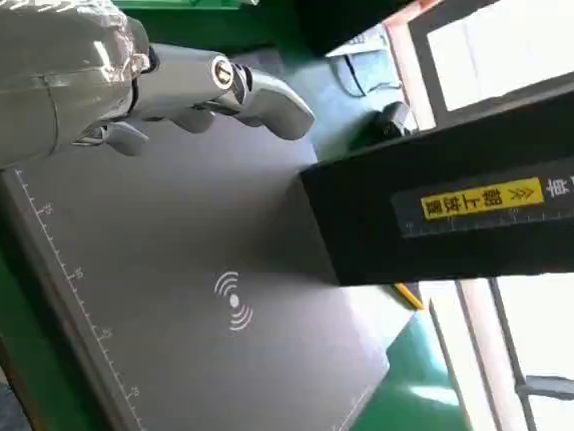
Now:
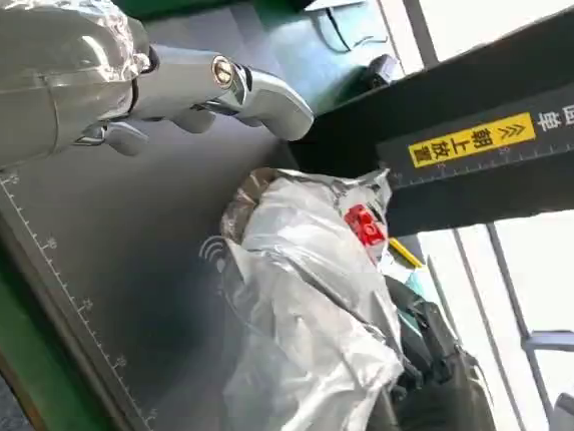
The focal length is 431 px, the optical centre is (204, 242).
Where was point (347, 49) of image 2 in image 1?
[362, 94]
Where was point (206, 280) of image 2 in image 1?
[221, 315]
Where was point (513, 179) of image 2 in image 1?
[520, 239]
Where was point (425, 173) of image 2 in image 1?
[435, 226]
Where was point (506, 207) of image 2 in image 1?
[510, 264]
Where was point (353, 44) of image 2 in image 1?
[368, 89]
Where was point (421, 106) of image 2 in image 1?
[435, 162]
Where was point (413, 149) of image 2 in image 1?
[425, 202]
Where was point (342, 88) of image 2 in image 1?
[355, 132]
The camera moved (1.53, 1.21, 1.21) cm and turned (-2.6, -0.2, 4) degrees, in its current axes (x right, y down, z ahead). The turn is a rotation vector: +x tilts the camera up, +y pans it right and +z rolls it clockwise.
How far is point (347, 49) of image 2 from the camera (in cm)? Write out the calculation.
Match in image 1: (362, 94)
Lens distortion: small
With the camera's turn undone = (362, 94) rotated by (2.6, 0.2, -4) degrees = (355, 61)
Shift in y = 61 - 49 = 12 px
Pixels from centre = 61 - 242 = -181 px
Depth = (focal length * move down - pixels from centre * move ahead) / shift = (431 * 1.21 - (-181) * 1.21) / 12 = (521.51 - (-219.01)) / 12 = 740.52 / 12 = 61.7 cm
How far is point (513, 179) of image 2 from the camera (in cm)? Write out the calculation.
Match in image 1: (520, 239)
Lens distortion: small
With the camera's turn undone = (520, 239) rotated by (2.6, 0.2, -4) degrees = (521, 197)
Shift in y = 197 - 179 = 18 px
Pixels from centre = 197 - 242 = -45 px
Depth = (focal length * move down - pixels from centre * move ahead) / shift = (431 * 1.21 - (-45) * 1.21) / 18 = (521.51 - (-54.45)) / 18 = 575.96 / 18 = 32.0 cm
